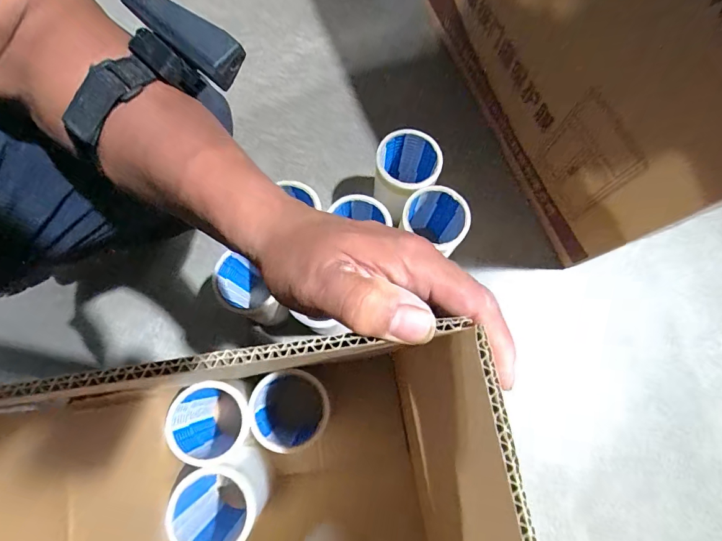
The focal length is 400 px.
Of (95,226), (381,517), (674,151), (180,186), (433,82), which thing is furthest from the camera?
(433,82)

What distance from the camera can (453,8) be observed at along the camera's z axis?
2.279ft

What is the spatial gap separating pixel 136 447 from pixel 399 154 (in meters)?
0.522

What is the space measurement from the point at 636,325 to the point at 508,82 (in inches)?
17.64

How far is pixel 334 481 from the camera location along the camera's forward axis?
1.907 feet

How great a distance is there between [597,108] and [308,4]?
0.565 meters

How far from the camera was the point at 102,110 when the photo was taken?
23.9cm

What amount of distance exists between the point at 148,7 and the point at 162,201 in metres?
0.115

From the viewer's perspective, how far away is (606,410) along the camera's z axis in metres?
0.634

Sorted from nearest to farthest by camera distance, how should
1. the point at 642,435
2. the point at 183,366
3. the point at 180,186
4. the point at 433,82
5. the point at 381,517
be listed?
the point at 183,366 → the point at 180,186 → the point at 381,517 → the point at 642,435 → the point at 433,82

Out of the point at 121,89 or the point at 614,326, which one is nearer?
the point at 121,89

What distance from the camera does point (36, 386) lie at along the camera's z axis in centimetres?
16.8

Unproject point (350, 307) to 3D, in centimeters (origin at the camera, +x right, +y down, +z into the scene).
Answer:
(-0.4, 1.5, 16.5)

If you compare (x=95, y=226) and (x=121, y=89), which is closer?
(x=121, y=89)

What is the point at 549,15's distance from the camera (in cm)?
48.4

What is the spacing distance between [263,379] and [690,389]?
0.674 metres

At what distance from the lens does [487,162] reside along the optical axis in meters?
0.686

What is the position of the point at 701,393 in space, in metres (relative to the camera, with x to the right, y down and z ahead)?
(0.550, 0.199, 0.648)

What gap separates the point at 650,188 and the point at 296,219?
49.7 centimetres

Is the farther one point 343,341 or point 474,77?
point 474,77

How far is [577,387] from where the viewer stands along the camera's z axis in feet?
2.096

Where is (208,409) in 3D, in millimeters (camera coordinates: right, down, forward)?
(-213, 193, 558)

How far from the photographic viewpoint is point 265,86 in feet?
2.421
